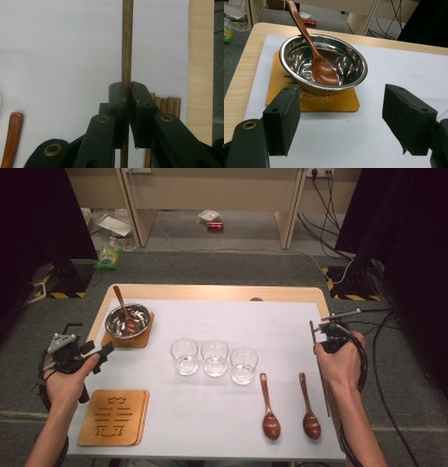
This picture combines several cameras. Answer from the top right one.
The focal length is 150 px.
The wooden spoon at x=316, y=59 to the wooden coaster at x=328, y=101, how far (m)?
0.074 meters

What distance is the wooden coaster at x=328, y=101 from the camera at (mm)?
234 millimeters

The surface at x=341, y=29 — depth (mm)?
2019 millimeters

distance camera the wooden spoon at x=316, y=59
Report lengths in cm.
25.1 centimeters

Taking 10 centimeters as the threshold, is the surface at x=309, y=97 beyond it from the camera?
yes

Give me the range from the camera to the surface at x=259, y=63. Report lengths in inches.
10.2 inches

